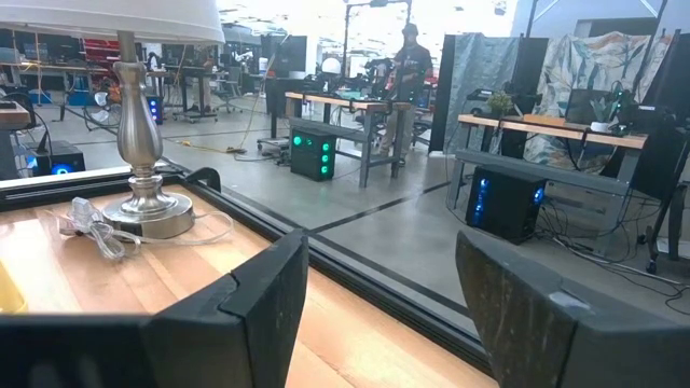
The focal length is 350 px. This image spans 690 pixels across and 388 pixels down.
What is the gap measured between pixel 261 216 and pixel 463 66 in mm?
3863

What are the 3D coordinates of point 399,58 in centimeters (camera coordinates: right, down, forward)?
(53.8, -139.4, 354.6)

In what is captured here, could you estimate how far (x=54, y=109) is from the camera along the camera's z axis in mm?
4772

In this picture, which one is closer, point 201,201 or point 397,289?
point 397,289

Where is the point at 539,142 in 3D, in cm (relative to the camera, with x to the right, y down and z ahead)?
(151.3, -41.3, 271.8)

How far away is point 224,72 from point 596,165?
4.782 meters

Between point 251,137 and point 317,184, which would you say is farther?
point 251,137

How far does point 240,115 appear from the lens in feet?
18.547

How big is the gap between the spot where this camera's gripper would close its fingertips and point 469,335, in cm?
27.8

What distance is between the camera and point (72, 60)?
4.202m

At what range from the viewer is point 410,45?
3609 mm

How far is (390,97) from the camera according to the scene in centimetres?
354.4

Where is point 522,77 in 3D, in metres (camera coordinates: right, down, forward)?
(1.540, -1.038, 3.036)

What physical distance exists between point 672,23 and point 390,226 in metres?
2.892

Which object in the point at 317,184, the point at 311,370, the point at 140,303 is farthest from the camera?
the point at 317,184

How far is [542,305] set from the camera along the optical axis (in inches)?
2.42

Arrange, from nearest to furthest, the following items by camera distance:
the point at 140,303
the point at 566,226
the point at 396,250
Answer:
the point at 140,303 → the point at 396,250 → the point at 566,226

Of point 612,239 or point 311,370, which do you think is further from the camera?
point 612,239

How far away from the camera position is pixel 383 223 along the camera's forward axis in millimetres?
2841

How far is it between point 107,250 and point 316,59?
472.7 cm

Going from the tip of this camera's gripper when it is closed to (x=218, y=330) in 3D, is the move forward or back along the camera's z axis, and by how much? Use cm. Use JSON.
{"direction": "back", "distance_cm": 5.5}

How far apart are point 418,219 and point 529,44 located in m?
1.798

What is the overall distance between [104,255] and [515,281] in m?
0.529

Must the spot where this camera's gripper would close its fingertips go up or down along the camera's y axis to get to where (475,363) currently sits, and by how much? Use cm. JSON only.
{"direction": "down", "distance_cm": 13.6}

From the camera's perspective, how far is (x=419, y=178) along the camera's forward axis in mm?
4154

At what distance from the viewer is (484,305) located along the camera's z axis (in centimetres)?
8.5

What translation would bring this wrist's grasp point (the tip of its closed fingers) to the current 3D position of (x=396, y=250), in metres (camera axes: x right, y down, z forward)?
(0.331, 0.362, 2.297)
